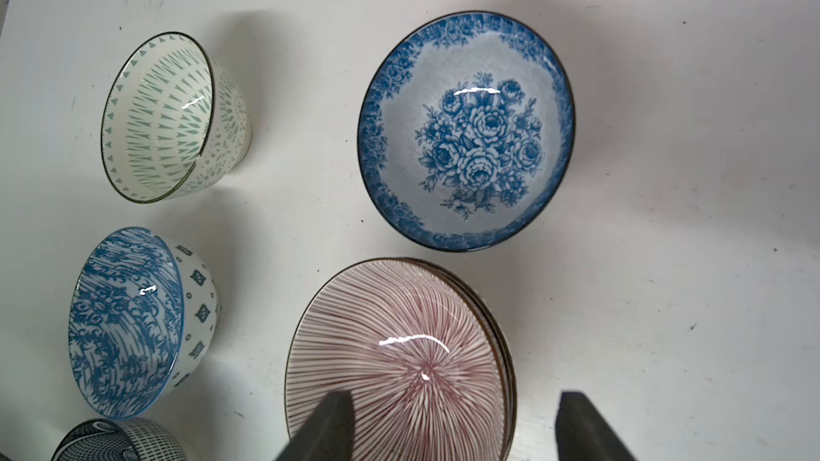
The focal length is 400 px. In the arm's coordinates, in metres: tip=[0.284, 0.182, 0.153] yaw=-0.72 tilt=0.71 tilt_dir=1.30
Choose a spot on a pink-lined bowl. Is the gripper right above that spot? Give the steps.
Pink-lined bowl: at (403, 374)
Spot straight below the gripper: (537, 321)
Error right in the picture ≈ -0.070 m
Error up in the picture ≈ -0.026 m
Picture right, in the arm's axes = (cos(yaw), sin(yaw)) = (cos(-0.72), sin(-0.72)) = (0.752, -0.659)
Picture up, in the arm's axes = (-sin(yaw), cos(yaw)) = (0.659, 0.752)
Move = error right · picture right + error up · picture up = -0.070 · (0.752, -0.659) + (-0.026) · (0.659, 0.752) = (-0.070, 0.027) m
Target = tip + move = (0.284, 0.182) + (-0.070, 0.027) = (0.214, 0.209) m
Length of the move = √((-0.070)² + 0.027²) = 0.075 m
Lined up (within 0.02 m)? 0.075 ≥ 0.02, so no
